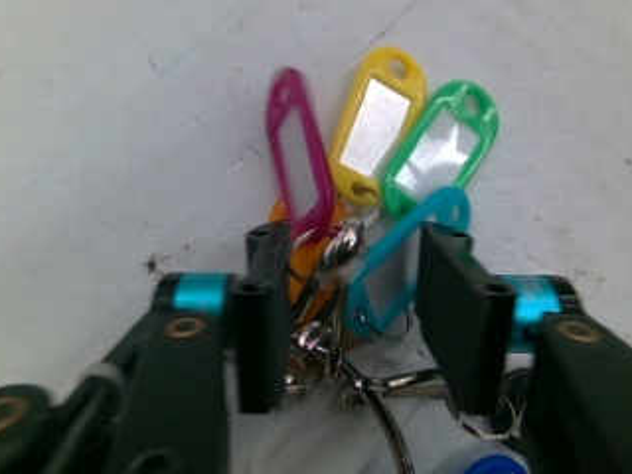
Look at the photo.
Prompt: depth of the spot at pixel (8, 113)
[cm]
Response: Approximately 11.7 cm.

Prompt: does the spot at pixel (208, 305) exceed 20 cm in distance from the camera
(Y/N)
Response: N

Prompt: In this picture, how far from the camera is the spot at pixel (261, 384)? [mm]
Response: The spot at pixel (261, 384) sits about 72 mm away.

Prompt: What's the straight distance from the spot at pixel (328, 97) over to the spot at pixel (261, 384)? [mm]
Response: Roughly 85 mm.

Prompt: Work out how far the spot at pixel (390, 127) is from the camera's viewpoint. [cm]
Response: Estimated at 11.8 cm.

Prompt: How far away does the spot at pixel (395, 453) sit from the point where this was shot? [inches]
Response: Estimated at 4.2 in.

